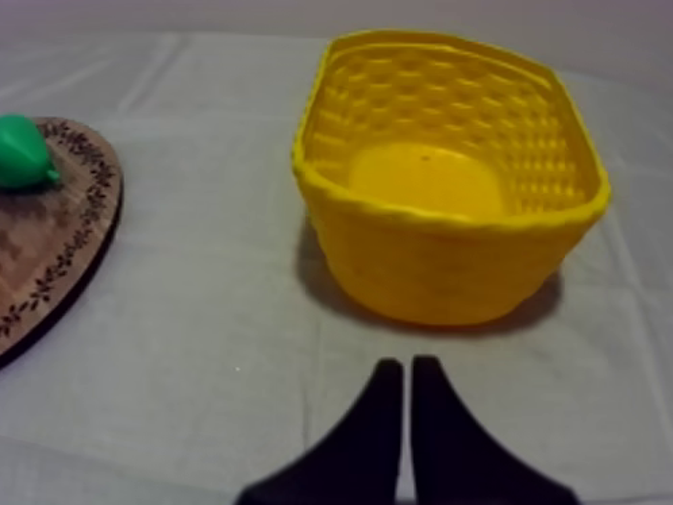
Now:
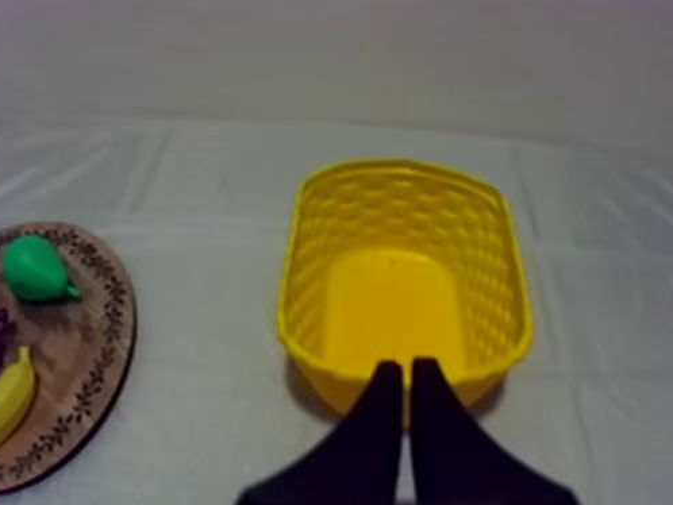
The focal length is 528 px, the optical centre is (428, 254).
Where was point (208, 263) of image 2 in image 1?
[213, 154]
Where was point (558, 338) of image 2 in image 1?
[618, 247]
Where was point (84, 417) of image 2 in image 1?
[41, 304]
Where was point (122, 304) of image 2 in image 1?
[107, 187]
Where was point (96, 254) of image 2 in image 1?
[86, 143]
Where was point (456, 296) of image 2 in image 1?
[500, 194]
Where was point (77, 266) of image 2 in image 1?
[63, 155]
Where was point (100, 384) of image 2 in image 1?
[67, 267]
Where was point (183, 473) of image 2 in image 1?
[153, 374]
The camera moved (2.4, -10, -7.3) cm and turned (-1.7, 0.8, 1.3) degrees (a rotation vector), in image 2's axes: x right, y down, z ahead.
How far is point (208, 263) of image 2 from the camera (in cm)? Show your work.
Match in image 1: (213, 154)
Lens distortion: too large to triangulate
Depth by eye ~ 47.1 cm
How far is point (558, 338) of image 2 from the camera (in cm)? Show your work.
Match in image 1: (618, 247)
Lens distortion: too large to triangulate
Depth by eye ~ 47.9 cm
